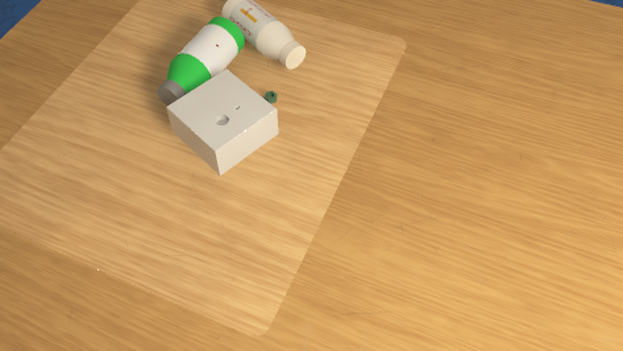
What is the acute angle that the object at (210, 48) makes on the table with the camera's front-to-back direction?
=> 29 deg.
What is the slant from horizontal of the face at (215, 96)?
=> 0 deg.
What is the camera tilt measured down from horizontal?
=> 54 deg.
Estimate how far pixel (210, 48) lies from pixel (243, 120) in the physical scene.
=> 4in.
